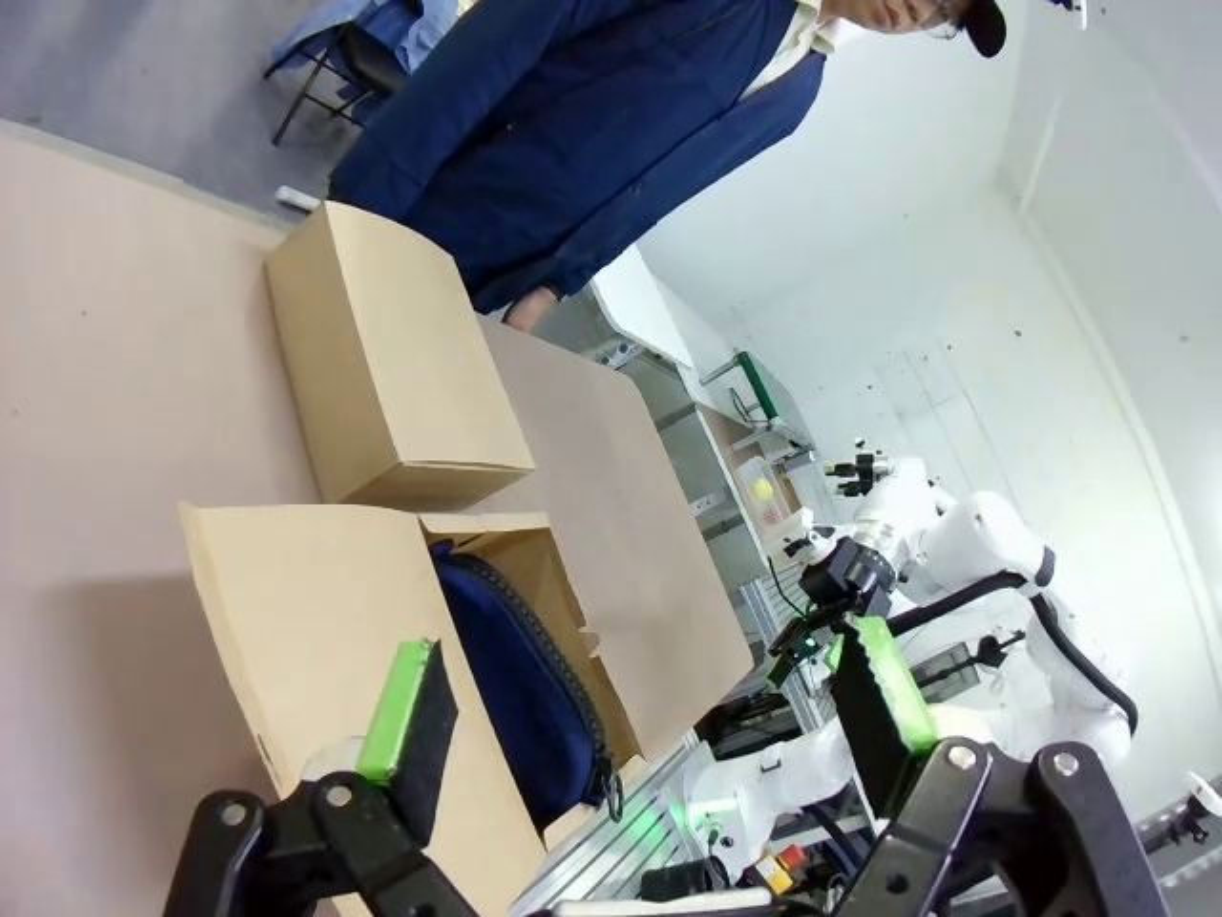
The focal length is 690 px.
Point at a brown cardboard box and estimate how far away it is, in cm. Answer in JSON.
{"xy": [405, 409], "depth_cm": 48.9}
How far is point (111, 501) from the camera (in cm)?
33.4
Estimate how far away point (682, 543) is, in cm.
115.4
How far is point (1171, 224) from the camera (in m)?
2.129
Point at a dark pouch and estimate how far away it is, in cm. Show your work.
Location: (541, 711)
Opposite edges: (478, 558), (578, 800)
Span in pixels = sqrt((578 - 478)^2 + (800 - 558)^2) = 262 px
Real span ≈ 18.7 cm
Depth = focal length * real span / span in pixels = 690 * 18.7 / 262 = 49.2 cm
